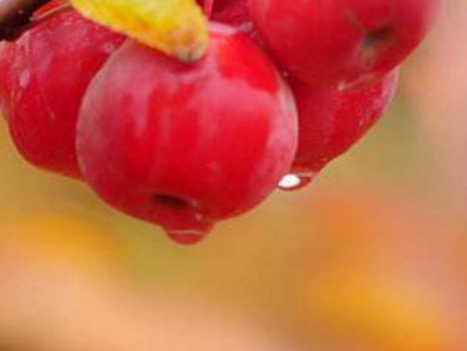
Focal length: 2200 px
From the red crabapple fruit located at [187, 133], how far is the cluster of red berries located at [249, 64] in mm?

12 mm

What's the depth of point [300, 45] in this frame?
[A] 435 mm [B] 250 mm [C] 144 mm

[B] 250 mm

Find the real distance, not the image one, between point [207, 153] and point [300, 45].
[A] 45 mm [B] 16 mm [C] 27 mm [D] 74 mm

[B] 16 mm

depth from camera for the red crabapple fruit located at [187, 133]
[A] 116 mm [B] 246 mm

[B] 246 mm

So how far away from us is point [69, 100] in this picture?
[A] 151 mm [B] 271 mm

[B] 271 mm

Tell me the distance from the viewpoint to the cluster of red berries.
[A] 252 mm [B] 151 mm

[A] 252 mm

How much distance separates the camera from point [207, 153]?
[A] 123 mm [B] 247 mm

[B] 247 mm

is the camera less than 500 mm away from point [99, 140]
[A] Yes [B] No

[A] Yes

